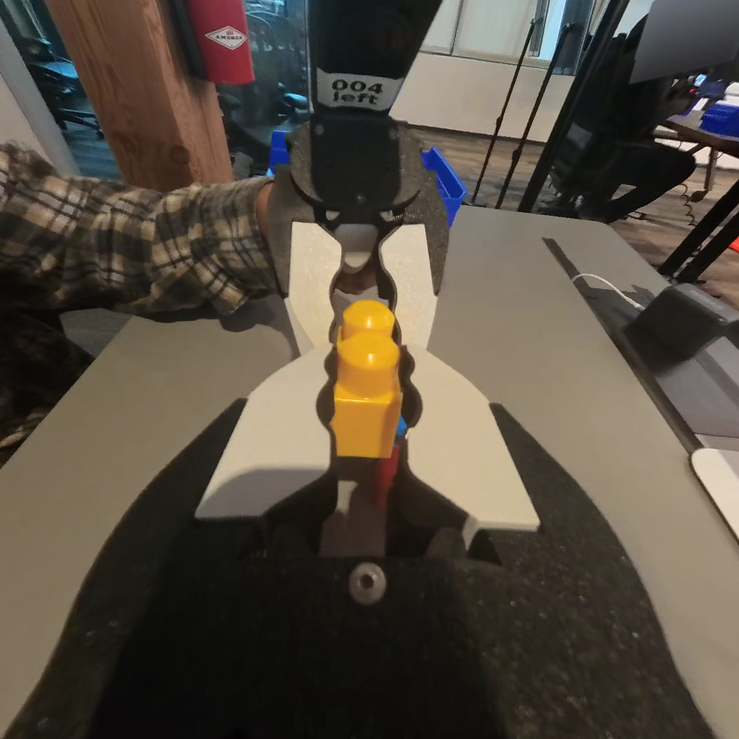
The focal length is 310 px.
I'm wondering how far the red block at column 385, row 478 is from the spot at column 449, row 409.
~17.7cm

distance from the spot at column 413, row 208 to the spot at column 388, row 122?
~4.7cm

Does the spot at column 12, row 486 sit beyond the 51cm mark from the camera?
no

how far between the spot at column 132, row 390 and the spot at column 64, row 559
~13.5cm

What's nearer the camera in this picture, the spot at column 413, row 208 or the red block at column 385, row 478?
the spot at column 413, row 208

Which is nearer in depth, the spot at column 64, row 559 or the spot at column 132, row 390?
the spot at column 64, row 559

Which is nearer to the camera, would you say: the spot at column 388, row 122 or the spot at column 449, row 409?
the spot at column 449, row 409

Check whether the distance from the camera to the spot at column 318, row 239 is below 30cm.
yes

